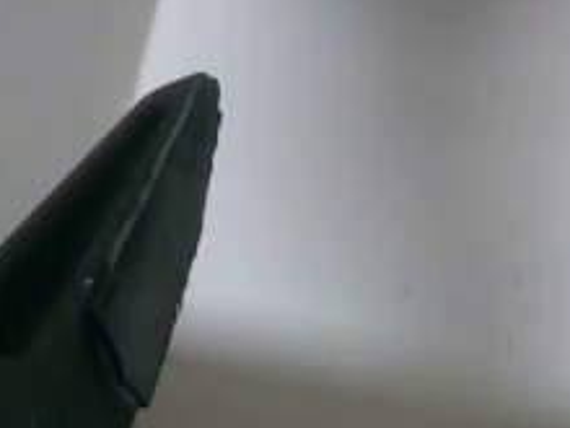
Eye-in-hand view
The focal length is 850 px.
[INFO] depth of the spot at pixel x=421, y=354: 405 mm
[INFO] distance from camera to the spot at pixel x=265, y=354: 421 mm
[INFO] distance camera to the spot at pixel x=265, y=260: 422 mm
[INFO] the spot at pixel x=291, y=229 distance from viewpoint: 420 mm
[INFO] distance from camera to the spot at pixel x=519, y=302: 395 mm
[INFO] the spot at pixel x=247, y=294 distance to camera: 423 mm
